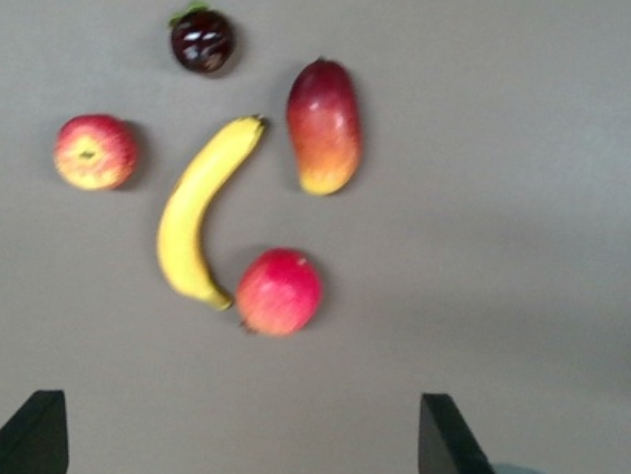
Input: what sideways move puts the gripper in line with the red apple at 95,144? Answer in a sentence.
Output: Lining my fingers up with the red apple at 95,144 takes a sideways move of 15.6 centimetres left.
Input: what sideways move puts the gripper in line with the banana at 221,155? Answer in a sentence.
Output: Lining my fingers up with the banana at 221,155 takes a sideways move of 4.4 centimetres left.
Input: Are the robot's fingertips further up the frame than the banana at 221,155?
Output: No.
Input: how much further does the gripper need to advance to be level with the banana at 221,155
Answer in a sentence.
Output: Projected onto the approach axis, the distance from the fingertips to the banana at 221,155 comes to 40.0 centimetres.
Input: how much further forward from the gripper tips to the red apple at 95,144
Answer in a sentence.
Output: In the gripper's forward direction, the gap from the tips to the red apple at 95,144 measures 38.0 centimetres.
